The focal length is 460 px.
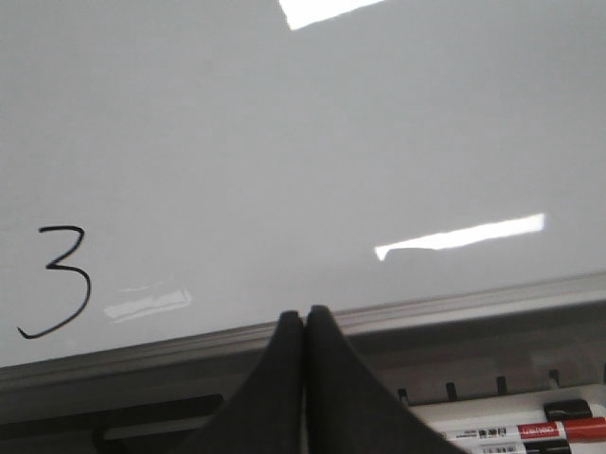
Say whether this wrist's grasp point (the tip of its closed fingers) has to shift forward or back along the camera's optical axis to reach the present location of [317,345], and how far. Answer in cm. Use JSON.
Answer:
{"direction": "back", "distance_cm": 2.4}

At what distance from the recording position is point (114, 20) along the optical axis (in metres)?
0.374

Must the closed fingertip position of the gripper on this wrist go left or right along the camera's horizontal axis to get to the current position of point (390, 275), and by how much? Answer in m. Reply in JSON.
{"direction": "right", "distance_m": 0.056}

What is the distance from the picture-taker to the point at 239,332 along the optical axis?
333 millimetres

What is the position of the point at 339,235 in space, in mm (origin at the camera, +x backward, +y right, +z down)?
(-321, 23, 12)

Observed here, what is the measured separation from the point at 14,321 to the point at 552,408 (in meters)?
0.440

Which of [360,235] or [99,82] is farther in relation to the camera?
[99,82]

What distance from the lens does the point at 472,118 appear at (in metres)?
0.306

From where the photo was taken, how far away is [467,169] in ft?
0.999

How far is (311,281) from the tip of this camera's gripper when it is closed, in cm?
20.7

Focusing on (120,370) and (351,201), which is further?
(120,370)

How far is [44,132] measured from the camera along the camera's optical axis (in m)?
0.383

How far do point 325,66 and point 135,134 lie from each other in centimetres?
15.6

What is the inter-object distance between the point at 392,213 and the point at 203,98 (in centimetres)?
16.6

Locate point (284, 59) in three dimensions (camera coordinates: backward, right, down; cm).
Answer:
(-33.8, -1.6, -11.5)

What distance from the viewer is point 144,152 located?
361 mm

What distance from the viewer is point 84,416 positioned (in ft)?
1.438

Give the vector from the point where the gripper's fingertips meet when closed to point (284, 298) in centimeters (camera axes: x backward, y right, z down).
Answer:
(-21.0, -1.6, 2.6)

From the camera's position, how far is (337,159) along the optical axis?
325mm

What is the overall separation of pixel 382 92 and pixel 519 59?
8.8 centimetres

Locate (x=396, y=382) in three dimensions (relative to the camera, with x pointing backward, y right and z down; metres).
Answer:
(-0.392, 0.075, 0.139)

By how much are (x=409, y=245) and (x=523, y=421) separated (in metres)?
0.194

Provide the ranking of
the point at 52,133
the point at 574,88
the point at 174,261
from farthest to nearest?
the point at 52,133, the point at 174,261, the point at 574,88

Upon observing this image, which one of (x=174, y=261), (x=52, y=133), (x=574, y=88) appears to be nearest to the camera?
(x=574, y=88)

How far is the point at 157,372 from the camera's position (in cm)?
34.8

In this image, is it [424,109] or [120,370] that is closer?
[424,109]

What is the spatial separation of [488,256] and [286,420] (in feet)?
0.850
